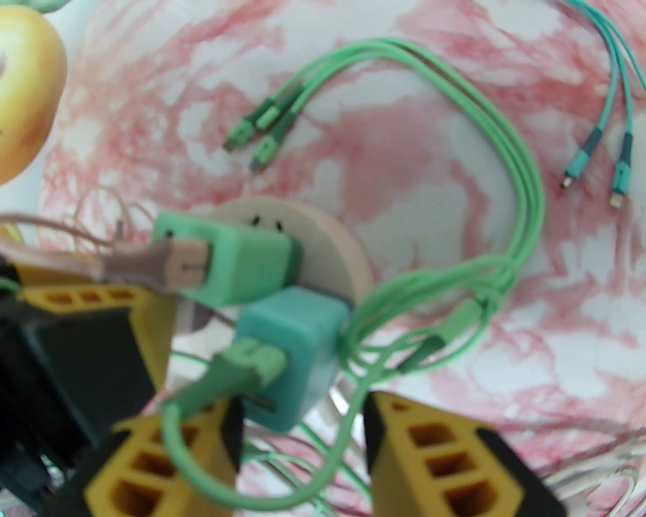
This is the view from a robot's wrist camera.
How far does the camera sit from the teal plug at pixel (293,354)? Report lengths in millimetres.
91 millimetres
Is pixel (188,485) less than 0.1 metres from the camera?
Yep
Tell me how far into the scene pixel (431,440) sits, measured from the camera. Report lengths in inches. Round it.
3 inches
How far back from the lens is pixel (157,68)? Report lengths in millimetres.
223 millimetres
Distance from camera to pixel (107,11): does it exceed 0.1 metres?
Yep
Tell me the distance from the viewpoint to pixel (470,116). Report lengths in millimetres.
130 millimetres
